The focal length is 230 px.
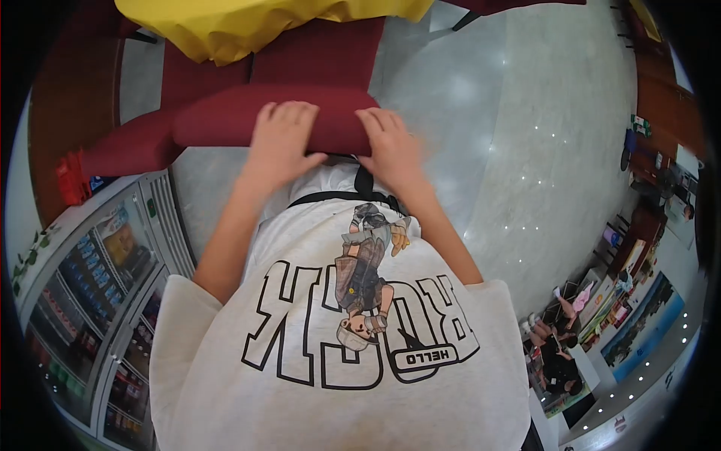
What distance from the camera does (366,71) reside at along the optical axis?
0.718 m

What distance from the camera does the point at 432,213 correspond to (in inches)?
13.76

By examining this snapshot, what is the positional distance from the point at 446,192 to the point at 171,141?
5.263 ft

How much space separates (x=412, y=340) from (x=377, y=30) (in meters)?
0.908

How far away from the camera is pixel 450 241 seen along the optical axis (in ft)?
1.150

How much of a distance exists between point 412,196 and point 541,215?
241.7 cm

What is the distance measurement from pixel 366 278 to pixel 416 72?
4.347 ft

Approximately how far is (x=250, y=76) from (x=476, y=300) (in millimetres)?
991

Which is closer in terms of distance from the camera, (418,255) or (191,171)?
(418,255)

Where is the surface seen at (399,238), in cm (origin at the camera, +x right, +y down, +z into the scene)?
(4.5, 1.9, 27.0)

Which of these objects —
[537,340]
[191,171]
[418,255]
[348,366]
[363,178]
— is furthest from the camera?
[537,340]

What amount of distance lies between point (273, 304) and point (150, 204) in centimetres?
149.0

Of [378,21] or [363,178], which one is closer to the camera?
[363,178]

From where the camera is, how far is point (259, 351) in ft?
0.448

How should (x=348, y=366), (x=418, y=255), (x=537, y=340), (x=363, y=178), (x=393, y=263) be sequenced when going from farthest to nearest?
(x=537, y=340), (x=363, y=178), (x=418, y=255), (x=393, y=263), (x=348, y=366)

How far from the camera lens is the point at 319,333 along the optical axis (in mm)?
165

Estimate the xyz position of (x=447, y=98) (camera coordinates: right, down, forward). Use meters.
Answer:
(0.527, -0.755, 1.211)

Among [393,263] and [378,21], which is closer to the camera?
[393,263]

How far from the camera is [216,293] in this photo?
0.903ft

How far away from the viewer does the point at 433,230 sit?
346mm

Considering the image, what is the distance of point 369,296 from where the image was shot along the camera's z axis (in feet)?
0.694

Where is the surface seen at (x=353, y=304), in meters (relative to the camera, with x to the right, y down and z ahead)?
(-0.008, 0.074, 0.199)

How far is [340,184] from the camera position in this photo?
1.269ft
